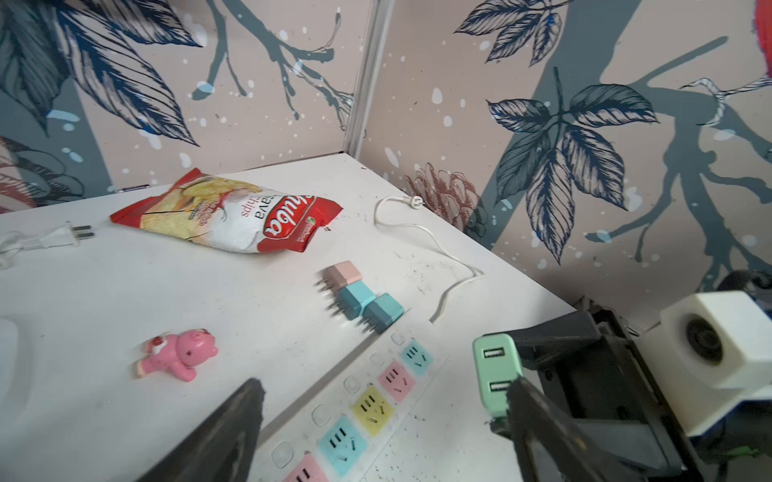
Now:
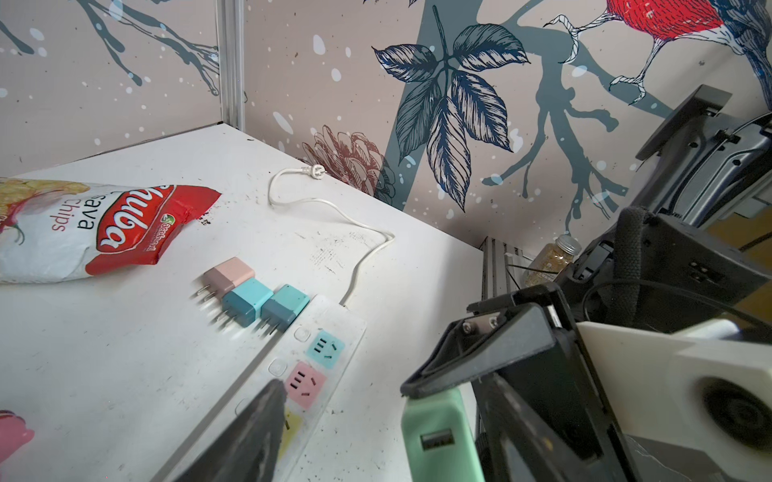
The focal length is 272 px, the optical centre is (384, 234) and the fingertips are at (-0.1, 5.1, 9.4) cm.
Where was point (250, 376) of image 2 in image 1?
[354, 360]
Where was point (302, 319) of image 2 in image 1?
[397, 326]
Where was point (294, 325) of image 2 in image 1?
[391, 328]
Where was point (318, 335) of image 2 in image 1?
[410, 343]
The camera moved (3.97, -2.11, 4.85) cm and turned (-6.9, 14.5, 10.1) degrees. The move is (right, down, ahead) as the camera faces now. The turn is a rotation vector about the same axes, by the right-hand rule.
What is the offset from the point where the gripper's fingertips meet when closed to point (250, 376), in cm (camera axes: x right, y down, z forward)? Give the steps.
Match in image 1: (354, 360)
Lens distortion: small
With the camera's turn undone = (354, 360) rotated by (6.9, -14.5, -10.1) degrees = (305, 337)
Parallax in x = 305 − 250 = 55 px
Pixels from centre = 305 − 384 = -79 px
Depth = (focal length × move right − pixels from centre × move ahead) / parallax = (272 × 3.97 − (-79) × 4.85) / 55 = (1079.84 − (-383.15)) / 55 = 1462.99 / 55 = 26.6 cm
Right of the camera ≈ -13.1 cm
Down from the camera ≈ 12.9 cm
Offset = (right, down, depth) − fingertips = (-13.1, 12.9, 26.6) − (-0.1, 5.1, 9.4) = (-13.0, 7.8, 17.2) cm
Would the fingertips close on that exact spot? no
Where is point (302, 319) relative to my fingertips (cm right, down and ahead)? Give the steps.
Match in image 1: (397, 326)
Lens distortion: small
With the camera's turn undone = (397, 326) rotated by (6.9, -14.5, -10.1) degrees = (341, 294)
Parallax in x = 341 − 302 = 39 px
Pixels from centre = 341 − 384 = -43 px
Depth = (focal length × move right − pixels from centre × move ahead) / parallax = (272 × 3.97 − (-43) × 4.85) / 39 = (1079.84 − (-208.55)) / 39 = 1288.39 / 39 = 33.0 cm
Right of the camera ≈ -10.0 cm
Down from the camera ≈ 9.7 cm
Offset = (right, down, depth) − fingertips = (-10.0, 9.7, 33.0) − (-0.1, 5.1, 9.4) = (-9.9, 4.6, 23.6) cm
Would the fingertips close on that exact spot? no
